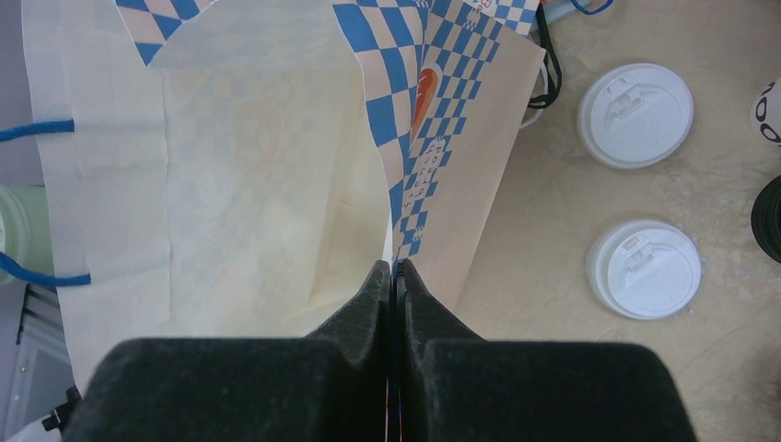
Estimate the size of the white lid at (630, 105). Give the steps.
Real size ≈ 8.5 cm
Edges: (613, 71), (658, 160)
Size in the image = √((658 − 613)² + (160 − 71)²) = 100 px
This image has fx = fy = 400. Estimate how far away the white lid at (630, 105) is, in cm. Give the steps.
Depth = focal length × real size ÷ size in the image = 400 × 8.5 ÷ 100 = 34.0 cm
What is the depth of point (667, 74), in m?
0.329
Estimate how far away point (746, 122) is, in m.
0.341
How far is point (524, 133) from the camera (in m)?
0.393
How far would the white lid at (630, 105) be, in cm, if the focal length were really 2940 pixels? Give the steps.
Depth = focal length × real size ÷ size in the image = 2940 × 8.5 ÷ 100 = 249.9 cm
